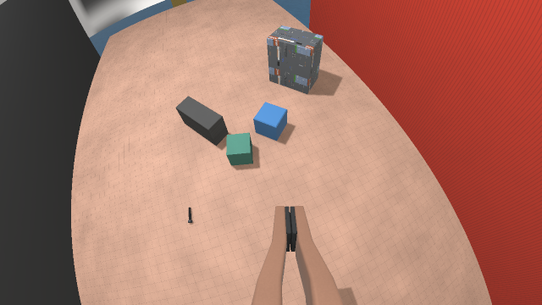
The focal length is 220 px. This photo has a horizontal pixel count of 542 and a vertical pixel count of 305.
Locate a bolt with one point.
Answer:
(190,215)

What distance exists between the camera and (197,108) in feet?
1.042

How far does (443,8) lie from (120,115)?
80.9cm

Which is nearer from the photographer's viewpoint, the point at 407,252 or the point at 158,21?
the point at 407,252

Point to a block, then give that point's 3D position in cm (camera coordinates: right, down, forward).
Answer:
[270,120], at (-0.1, -4.5, 30.7)

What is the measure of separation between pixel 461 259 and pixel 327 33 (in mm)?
997

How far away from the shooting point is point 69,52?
452 mm

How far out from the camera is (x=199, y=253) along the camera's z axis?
25.4 cm

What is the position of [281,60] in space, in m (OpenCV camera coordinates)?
(0.018, -0.155, 0.343)

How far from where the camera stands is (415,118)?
23.90 inches

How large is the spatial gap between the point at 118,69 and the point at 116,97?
0.137 meters

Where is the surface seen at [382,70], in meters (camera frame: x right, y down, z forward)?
(0.402, -0.295, 0.675)

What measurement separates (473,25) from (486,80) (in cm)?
13.1

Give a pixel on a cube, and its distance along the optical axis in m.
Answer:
[239, 149], 0.291 m

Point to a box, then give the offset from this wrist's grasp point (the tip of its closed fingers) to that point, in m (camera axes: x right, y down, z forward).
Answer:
(294, 58), offset (0.026, -0.192, 0.193)

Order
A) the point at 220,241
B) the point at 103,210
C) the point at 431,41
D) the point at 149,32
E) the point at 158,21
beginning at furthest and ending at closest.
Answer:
the point at 158,21, the point at 149,32, the point at 431,41, the point at 103,210, the point at 220,241

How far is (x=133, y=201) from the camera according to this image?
0.292m

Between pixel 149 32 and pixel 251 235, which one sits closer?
pixel 251 235

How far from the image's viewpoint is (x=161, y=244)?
260mm

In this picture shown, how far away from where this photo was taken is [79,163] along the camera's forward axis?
1.092 ft

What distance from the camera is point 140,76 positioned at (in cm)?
44.8
